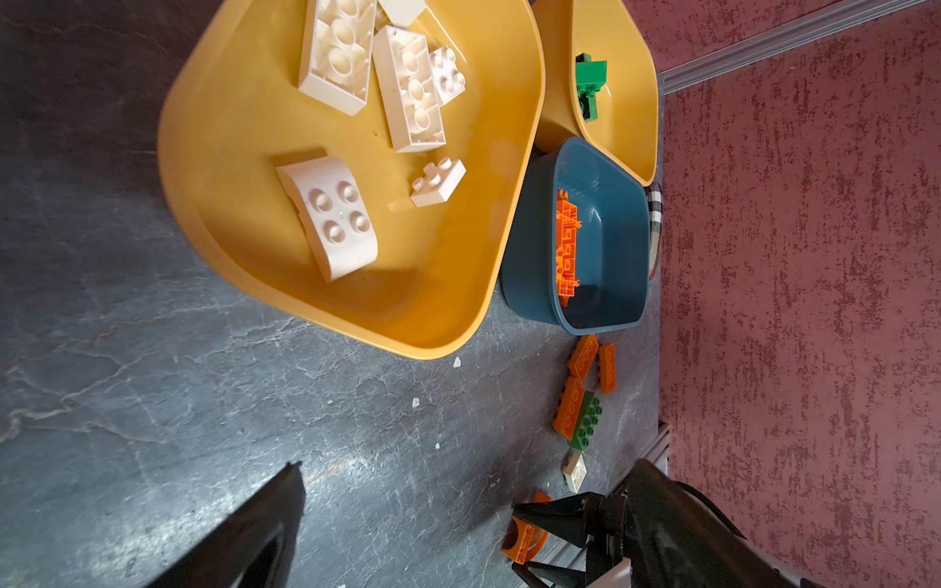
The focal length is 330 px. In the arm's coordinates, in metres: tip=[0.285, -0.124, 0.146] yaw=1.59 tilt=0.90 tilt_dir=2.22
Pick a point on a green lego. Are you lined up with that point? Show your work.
Green lego: at (589, 411)
Going straight down, the gripper lands at: (298, 388)
Error right in the image: about 0.343 m
Error up in the image: about -0.089 m
Image right, in the arm's axes = (cos(yaw), sin(yaw)) = (cos(1.59), sin(1.59)) = (-0.019, 1.000)
Image up, in the arm's axes = (-sin(yaw), cos(yaw)) = (-1.000, -0.019)
Move = error right * image right + error up * image up = 0.343 * (-0.019, 1.000) + (-0.089) * (-1.000, -0.019) = (0.082, 0.345) m
Target = tip + move = (0.285, -0.124) + (0.082, 0.345) = (0.367, 0.221) m
Distance to move = sqrt(0.082^2 + 0.345^2) = 0.355 m
Lined up (within 0.02 m)? 0.355 >= 0.02, so no
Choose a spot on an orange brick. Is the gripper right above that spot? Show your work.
Orange brick: at (606, 354)
Going straight down, the gripper lands at: (298, 388)
Error right in the image: about 0.410 m
Error up in the image: about -0.028 m, ignoring height (the point only appears above the landing spot because of the viewpoint)
Image right, in the arm's axes = (cos(yaw), sin(yaw)) = (cos(1.59), sin(1.59)) = (-0.019, 1.000)
Image up, in the arm's axes = (-sin(yaw), cos(yaw)) = (-1.000, -0.019)
Move = error right * image right + error up * image up = 0.410 * (-0.019, 1.000) + (-0.028) * (-1.000, -0.019) = (0.020, 0.411) m
Target = tip + move = (0.285, -0.124) + (0.020, 0.411) = (0.305, 0.287) m
Distance to move = sqrt(0.020^2 + 0.411^2) = 0.411 m
Lined up (within 0.02 m)? 0.411 >= 0.02, so no
